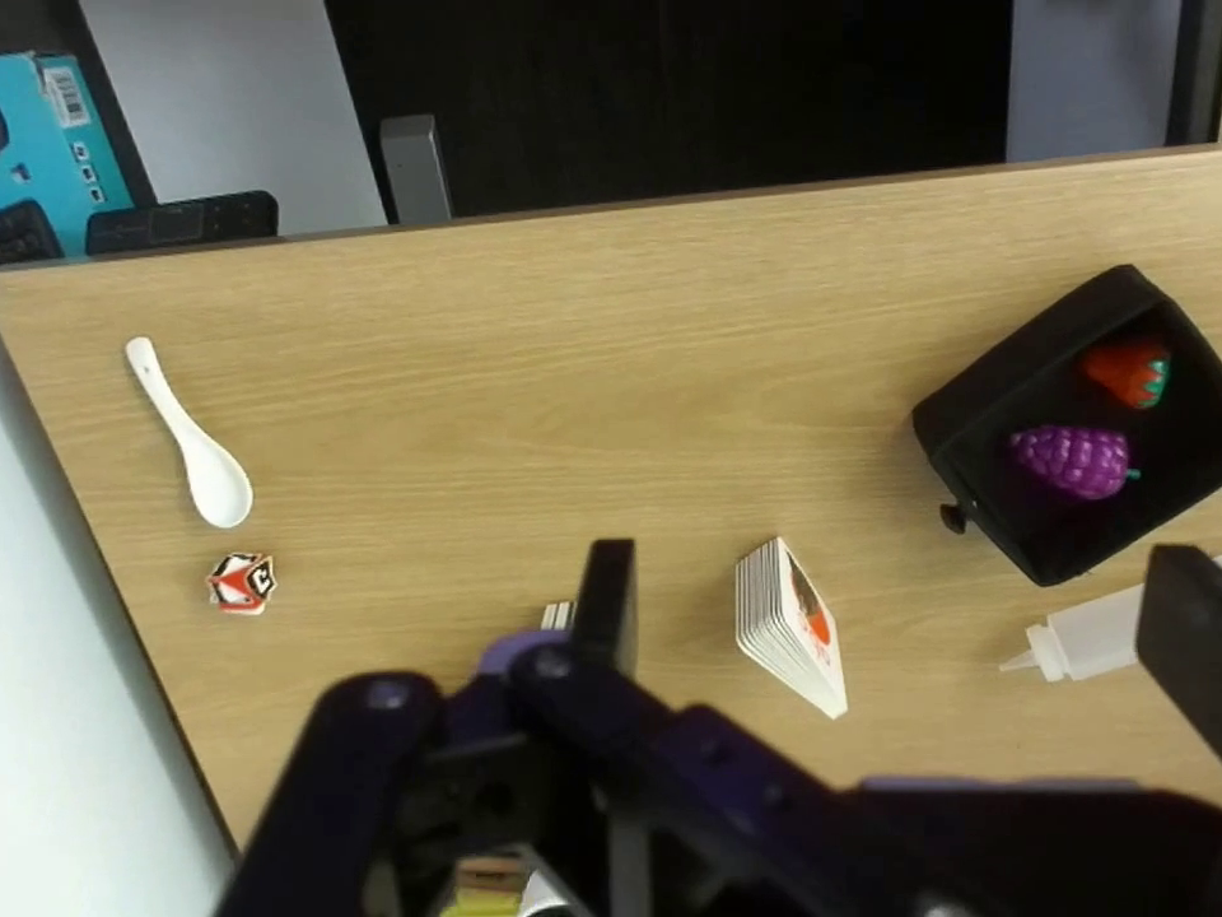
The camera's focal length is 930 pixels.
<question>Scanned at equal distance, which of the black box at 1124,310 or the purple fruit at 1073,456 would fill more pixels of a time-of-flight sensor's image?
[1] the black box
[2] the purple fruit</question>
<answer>1</answer>
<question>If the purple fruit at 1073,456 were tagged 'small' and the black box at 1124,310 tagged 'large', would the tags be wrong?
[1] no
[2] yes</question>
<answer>1</answer>
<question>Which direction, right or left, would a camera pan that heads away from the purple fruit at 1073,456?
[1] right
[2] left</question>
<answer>2</answer>
